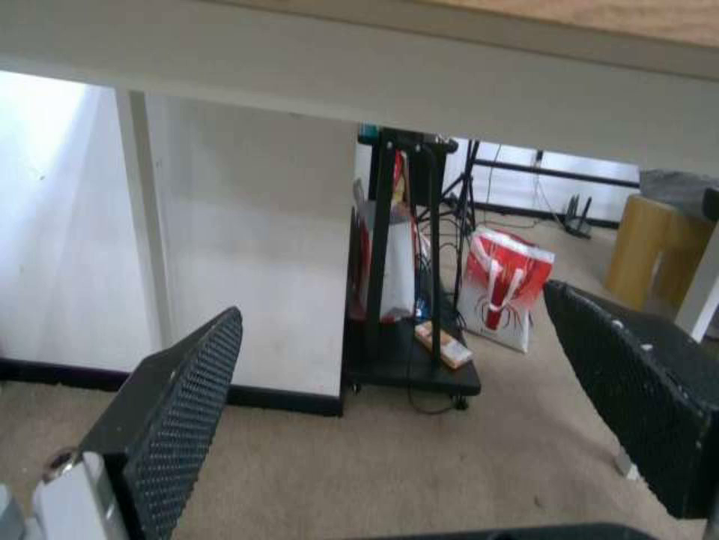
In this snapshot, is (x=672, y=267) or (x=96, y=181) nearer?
(x=96, y=181)

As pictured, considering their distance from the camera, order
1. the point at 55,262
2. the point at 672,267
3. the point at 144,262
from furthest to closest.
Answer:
the point at 672,267 > the point at 55,262 > the point at 144,262

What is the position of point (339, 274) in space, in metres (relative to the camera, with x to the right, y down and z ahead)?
(-0.049, -0.004, 0.890)

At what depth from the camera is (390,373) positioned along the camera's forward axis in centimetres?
106.5

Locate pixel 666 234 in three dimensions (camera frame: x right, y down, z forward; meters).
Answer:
(1.474, -0.156, 1.740)

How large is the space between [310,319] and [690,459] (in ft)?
2.89

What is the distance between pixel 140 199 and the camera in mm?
724

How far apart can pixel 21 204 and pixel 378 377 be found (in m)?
0.93

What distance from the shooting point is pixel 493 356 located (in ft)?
4.41

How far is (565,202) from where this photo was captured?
2920mm

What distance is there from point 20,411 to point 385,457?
919mm

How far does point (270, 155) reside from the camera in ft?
2.63

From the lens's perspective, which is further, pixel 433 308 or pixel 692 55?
pixel 433 308

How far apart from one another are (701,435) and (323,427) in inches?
38.07

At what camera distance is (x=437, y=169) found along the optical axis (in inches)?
38.48

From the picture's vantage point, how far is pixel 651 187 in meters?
1.81

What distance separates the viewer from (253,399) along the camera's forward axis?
990 millimetres

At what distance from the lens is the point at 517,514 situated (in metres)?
0.85

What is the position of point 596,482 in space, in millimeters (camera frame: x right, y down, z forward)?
(619, 402, 949)

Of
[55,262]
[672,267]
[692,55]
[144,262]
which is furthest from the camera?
[672,267]

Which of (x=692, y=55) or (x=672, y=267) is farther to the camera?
(x=672, y=267)

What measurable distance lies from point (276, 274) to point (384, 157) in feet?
1.14
